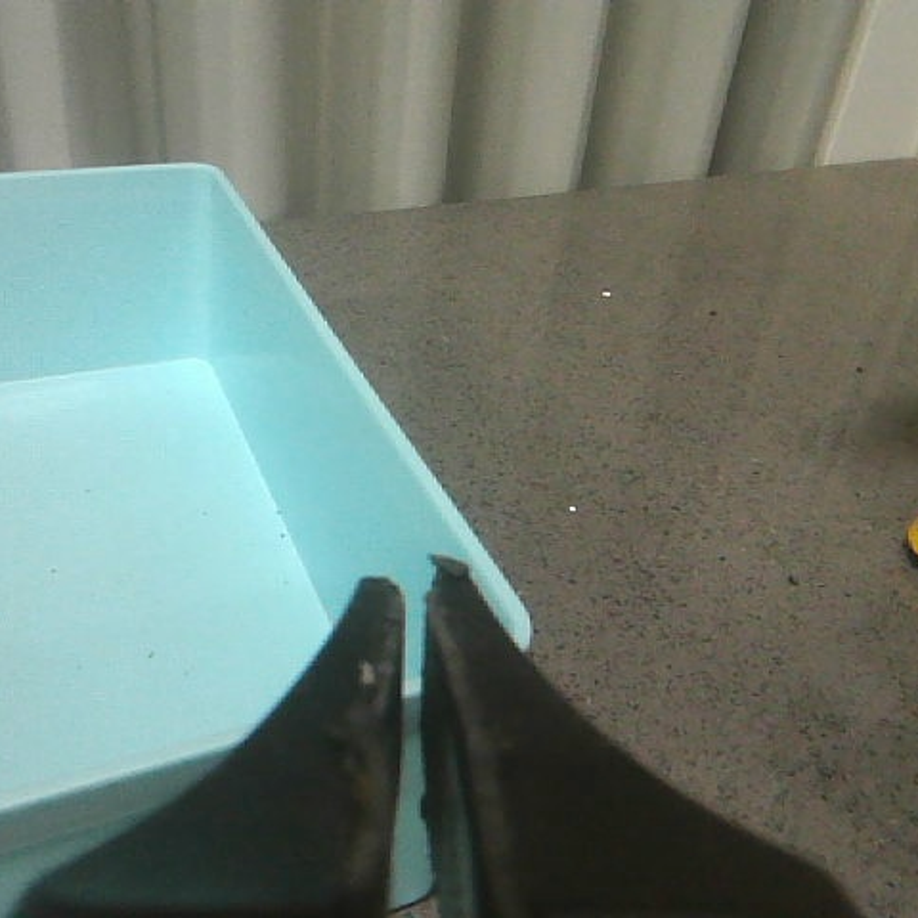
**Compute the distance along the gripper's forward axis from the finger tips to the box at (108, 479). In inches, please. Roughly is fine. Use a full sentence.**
Only counting the approach direction, the box at (108, 479) is forward of the fingertip plane by 10 in.

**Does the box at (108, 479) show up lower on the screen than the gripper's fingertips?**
No.

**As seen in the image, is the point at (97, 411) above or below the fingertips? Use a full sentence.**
In the image, the point at (97, 411) is above the fingertips.

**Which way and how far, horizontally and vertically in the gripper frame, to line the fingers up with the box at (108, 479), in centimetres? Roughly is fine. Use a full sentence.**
To line the gripper up with the box at (108, 479) in its own frame, it should move 12 cm left and 9 cm down.

